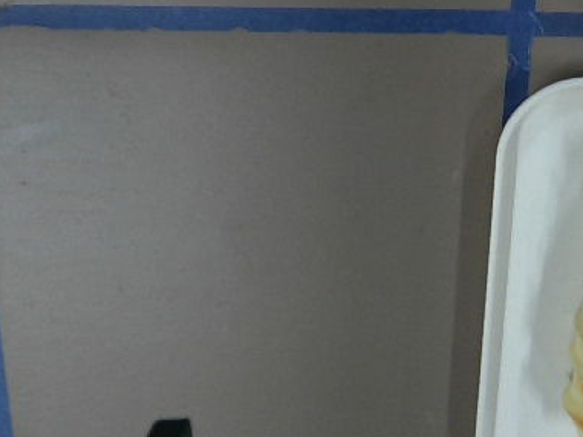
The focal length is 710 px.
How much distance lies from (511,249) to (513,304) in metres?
0.027

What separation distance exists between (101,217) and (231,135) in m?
0.072

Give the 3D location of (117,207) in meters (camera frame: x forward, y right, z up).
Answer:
(0.326, -0.078, 0.005)

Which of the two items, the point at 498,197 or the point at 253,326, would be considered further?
the point at 253,326

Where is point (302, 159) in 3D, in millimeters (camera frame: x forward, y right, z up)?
(308, 5, 26)

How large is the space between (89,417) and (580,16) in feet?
0.970

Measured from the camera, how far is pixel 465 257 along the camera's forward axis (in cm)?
31.5

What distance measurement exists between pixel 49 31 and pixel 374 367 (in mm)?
208

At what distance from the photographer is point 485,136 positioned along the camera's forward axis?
295 mm

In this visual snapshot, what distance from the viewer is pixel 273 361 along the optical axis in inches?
13.53

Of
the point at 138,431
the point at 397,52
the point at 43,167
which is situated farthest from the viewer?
the point at 138,431

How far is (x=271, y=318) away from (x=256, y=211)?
53 mm

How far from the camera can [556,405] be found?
0.333m

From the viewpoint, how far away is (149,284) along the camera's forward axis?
1.106ft

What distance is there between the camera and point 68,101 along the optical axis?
31.2cm

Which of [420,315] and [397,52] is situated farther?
[420,315]

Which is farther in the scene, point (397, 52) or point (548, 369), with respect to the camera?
point (548, 369)

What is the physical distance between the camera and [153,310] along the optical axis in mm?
342

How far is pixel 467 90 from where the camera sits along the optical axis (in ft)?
0.951

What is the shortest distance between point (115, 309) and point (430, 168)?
16.1 cm

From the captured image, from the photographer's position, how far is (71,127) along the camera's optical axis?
31.6cm

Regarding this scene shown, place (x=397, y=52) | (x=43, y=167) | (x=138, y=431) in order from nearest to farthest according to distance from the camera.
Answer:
(x=397, y=52), (x=43, y=167), (x=138, y=431)

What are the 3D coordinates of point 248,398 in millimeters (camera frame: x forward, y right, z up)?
(352, -20, -87)
